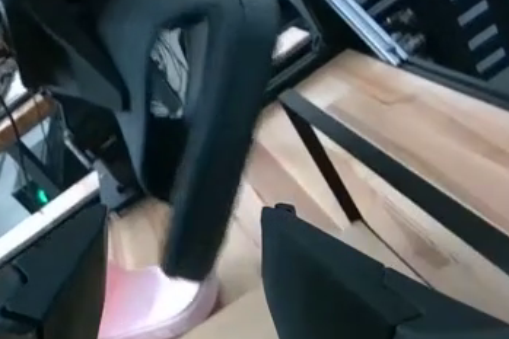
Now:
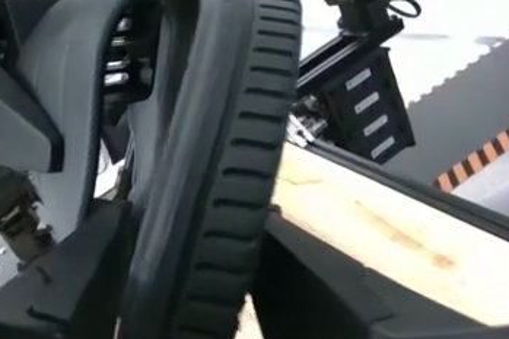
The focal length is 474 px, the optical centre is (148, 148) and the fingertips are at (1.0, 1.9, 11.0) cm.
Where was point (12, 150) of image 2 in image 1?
[96, 94]
